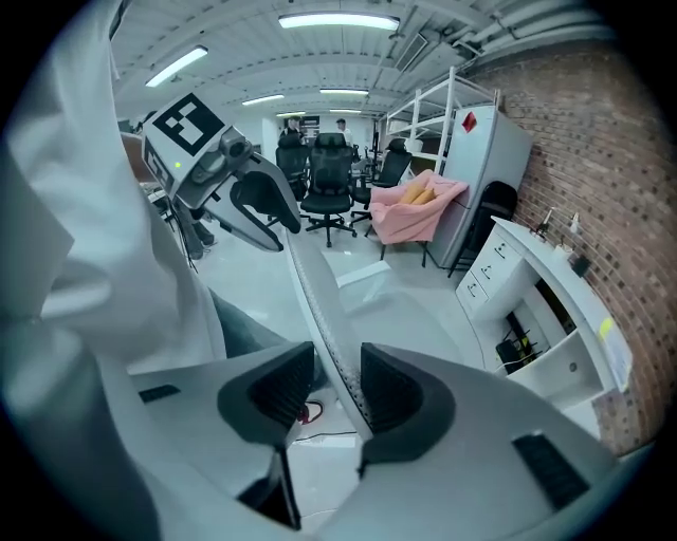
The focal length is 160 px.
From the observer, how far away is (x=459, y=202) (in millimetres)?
1148

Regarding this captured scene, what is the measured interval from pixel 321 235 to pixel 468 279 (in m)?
1.607

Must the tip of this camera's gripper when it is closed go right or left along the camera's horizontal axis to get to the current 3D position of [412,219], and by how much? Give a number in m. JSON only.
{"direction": "right", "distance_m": 0.613}

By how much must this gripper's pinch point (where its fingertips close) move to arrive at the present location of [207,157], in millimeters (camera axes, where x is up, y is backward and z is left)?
(159, -7, 121)

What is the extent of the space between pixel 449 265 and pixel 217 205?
1.843 meters

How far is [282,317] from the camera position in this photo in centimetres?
110.5

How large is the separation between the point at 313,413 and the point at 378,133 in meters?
5.032

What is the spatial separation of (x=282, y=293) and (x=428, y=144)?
350.0 centimetres

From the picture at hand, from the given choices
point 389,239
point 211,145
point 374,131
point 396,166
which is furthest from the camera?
point 374,131

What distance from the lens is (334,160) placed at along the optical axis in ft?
5.323

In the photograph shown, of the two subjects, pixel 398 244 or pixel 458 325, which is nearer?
pixel 458 325

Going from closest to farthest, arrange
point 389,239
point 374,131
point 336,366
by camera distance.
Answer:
1. point 336,366
2. point 389,239
3. point 374,131

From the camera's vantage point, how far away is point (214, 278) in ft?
4.463

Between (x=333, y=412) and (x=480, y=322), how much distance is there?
1.299m

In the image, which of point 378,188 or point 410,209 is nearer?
point 410,209

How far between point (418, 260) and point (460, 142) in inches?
48.78

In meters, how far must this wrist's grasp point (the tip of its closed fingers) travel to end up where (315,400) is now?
0.993

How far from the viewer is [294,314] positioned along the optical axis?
3.697 feet

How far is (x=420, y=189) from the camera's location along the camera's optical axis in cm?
139.8

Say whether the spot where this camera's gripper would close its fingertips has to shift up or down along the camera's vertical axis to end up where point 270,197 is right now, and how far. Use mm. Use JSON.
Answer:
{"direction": "up", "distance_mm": 141}

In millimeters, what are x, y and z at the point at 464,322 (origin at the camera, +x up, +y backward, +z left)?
(-462, -1043, -1014)

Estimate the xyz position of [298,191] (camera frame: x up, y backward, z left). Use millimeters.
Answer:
(870, -1765, 464)

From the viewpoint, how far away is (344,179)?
172.5cm

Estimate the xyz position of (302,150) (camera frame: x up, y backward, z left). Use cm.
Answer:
(140.8, -169.1, 44.2)

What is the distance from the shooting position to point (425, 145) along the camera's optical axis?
2.435 m

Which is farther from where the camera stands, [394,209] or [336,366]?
[394,209]

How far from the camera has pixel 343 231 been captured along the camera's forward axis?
6.565ft
